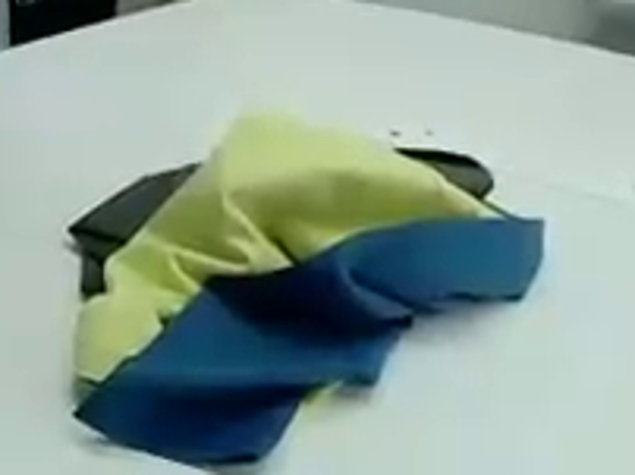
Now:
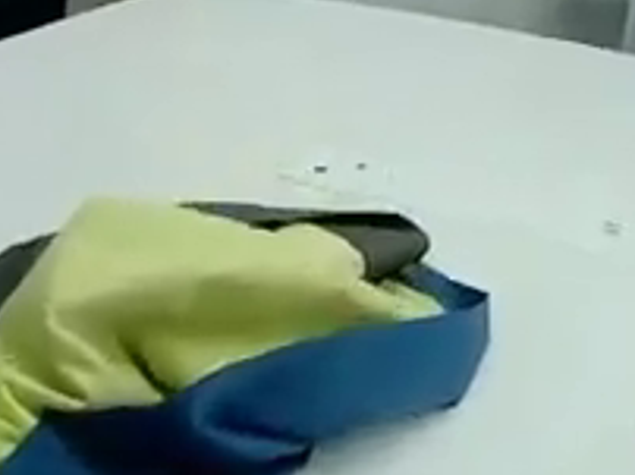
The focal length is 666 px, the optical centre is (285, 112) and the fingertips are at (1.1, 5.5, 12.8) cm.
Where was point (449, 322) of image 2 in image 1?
[514, 228]
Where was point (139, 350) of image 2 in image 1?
[277, 232]
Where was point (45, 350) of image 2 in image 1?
[214, 228]
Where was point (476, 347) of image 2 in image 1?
[534, 256]
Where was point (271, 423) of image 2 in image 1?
[389, 285]
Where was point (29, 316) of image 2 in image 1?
[197, 204]
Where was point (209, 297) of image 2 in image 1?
[340, 188]
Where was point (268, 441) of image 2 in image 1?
[386, 301]
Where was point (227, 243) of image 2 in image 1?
[353, 149]
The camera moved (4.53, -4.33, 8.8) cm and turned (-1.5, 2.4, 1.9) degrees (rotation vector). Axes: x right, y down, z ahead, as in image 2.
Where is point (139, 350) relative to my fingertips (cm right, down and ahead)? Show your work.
Match in image 1: (277, 232)
Lens distortion: too large to triangulate
Estimated depth: about 25.0 cm
Right of the camera: about -5.8 cm
Down from the camera: about 9.5 cm
From the fingertips = (right, down, depth) - fingertips = (-5.8, 9.5, 25.0) - (1.1, 5.5, 12.8) = (-6.9, 4.0, 12.2) cm
Would the fingertips close on that exact spot? no
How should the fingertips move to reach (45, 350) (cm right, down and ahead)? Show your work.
Match in image 1: (214, 228)
Lens distortion: too large to triangulate
Estimated depth: about 23.7 cm
Right of the camera: about -9.4 cm
Down from the camera: about 9.3 cm
From the fingertips = (right, down, depth) - fingertips = (-9.4, 9.3, 23.7) - (1.1, 5.5, 12.8) = (-10.5, 3.8, 10.9) cm
Would the fingertips close on that exact spot? no
